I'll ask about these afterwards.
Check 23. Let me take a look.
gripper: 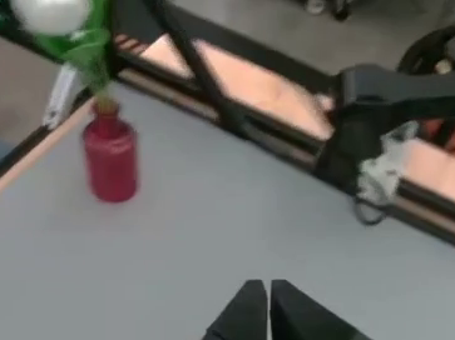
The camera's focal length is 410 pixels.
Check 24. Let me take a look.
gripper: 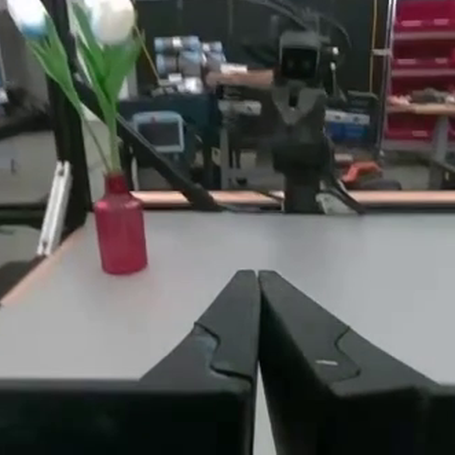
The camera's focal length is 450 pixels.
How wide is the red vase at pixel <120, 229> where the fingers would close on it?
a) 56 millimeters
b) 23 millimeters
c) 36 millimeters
a) 56 millimeters
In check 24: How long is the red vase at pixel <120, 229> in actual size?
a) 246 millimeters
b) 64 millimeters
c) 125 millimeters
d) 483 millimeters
c) 125 millimeters
